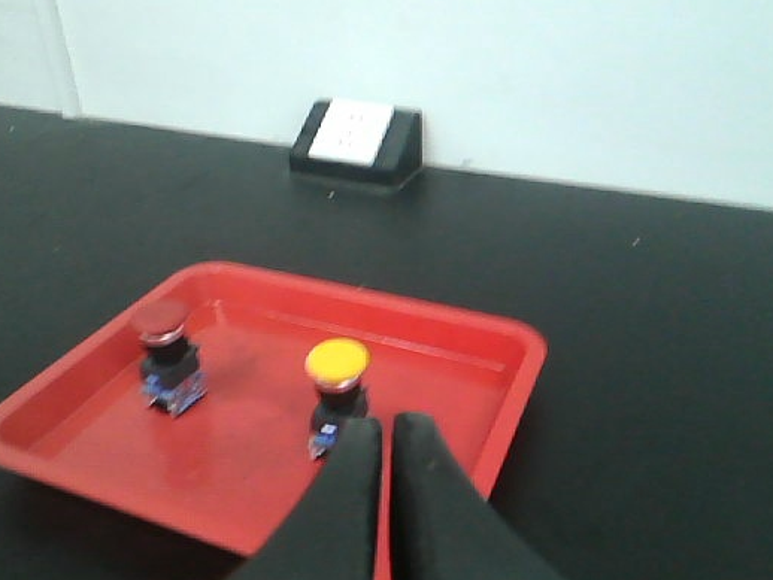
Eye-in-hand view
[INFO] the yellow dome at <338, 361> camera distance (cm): 45.6
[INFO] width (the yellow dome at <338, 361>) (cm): 4.0
